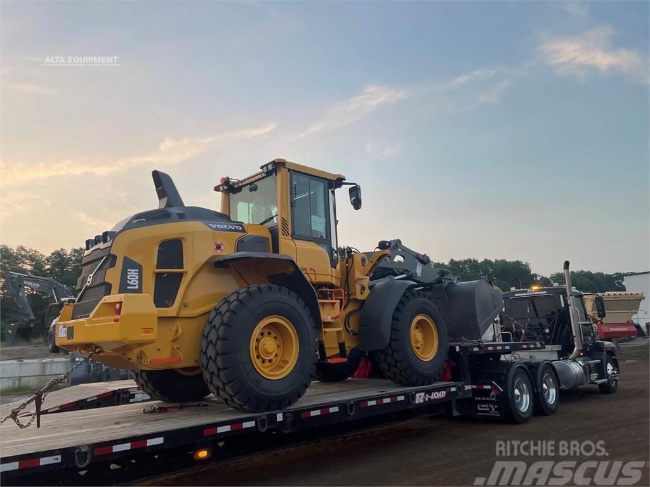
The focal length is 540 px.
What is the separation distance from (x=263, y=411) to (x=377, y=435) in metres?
3.60

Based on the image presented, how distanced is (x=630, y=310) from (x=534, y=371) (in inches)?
429

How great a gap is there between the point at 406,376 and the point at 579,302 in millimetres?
7897

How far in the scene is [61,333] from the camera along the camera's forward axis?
5.54m

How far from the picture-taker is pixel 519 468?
6309mm

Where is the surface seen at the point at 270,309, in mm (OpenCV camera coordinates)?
(-573, 692, 5621)

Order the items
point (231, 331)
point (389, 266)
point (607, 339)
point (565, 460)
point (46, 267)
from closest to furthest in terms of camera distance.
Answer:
point (231, 331), point (565, 460), point (389, 266), point (607, 339), point (46, 267)

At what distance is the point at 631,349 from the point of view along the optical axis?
27906mm

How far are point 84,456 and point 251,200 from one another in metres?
4.01

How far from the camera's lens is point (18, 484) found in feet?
14.3

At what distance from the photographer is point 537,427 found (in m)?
8.80

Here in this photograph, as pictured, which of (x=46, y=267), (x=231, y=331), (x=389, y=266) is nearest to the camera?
(x=231, y=331)

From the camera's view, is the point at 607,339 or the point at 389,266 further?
the point at 607,339

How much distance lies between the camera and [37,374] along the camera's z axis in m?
21.7

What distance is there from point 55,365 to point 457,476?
20882 mm

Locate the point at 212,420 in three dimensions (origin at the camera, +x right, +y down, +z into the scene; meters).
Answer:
(-1.08, 1.70, 5.18)

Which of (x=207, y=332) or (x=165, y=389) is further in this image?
(x=165, y=389)

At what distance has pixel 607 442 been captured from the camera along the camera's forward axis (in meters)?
7.46

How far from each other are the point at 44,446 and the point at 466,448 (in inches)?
210

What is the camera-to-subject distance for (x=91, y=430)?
521 cm

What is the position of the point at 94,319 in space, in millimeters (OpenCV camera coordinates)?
(-2185, 720, 5117)

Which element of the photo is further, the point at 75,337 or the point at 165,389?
the point at 165,389

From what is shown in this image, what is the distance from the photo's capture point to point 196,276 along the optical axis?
577 cm
